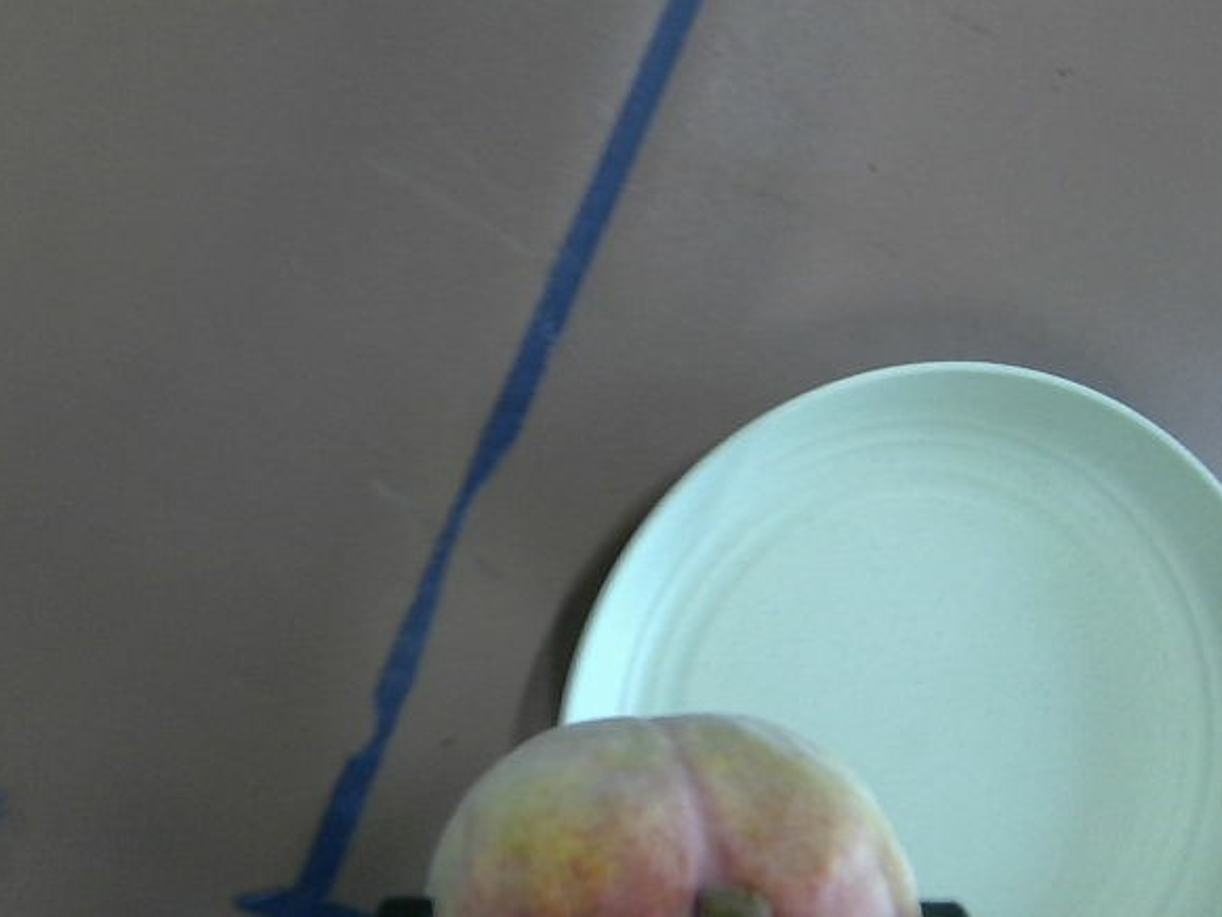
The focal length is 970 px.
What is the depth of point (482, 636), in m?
0.27
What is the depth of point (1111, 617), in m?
0.28
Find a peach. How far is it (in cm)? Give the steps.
Pixel: (674, 823)
Edges: (453, 816), (882, 816)
Size in the image = 882 - 453 = 429 px
Real size ~ 6.3 cm
Depth = focal length * real size / size in the image = 970 * 6.3 / 429 = 14.2 cm
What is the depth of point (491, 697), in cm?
26.6
